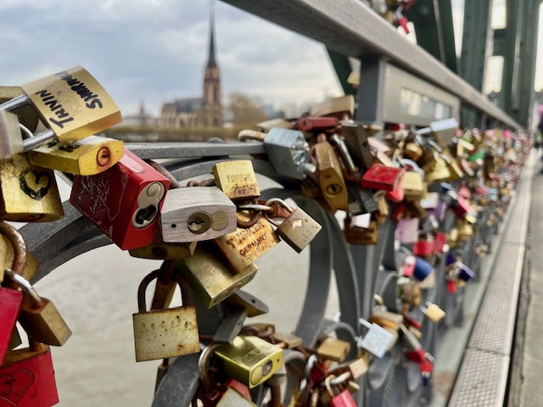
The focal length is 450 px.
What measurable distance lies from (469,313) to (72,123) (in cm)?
204

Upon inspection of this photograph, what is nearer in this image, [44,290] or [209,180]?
[209,180]

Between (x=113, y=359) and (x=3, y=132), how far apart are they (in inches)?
83.0

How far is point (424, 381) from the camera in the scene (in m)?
1.37

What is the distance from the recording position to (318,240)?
2.35 feet

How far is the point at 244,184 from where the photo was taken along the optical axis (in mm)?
392

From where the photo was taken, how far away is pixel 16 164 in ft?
0.81

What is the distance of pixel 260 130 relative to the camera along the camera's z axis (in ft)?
1.96

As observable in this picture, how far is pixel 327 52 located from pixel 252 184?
87cm

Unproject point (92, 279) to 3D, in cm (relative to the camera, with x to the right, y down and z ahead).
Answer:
(-113, 48, 284)

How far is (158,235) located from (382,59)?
624 mm

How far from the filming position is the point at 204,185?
389 mm

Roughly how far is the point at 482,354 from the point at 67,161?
164 cm

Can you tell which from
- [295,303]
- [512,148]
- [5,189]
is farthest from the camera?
[512,148]

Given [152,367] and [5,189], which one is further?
[152,367]

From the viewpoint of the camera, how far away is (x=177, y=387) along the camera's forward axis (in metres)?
0.43

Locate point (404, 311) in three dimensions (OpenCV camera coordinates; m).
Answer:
(0.33, 0.27, 1.13)

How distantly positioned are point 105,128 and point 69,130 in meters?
0.02

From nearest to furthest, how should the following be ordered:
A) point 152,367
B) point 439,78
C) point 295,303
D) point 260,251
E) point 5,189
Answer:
point 5,189 < point 260,251 < point 439,78 < point 152,367 < point 295,303

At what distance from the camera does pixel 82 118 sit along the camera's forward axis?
0.25m

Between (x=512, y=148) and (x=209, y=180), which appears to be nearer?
(x=209, y=180)

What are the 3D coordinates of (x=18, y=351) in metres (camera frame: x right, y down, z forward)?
(-0.16, 0.09, 0.28)

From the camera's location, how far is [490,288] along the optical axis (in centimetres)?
222
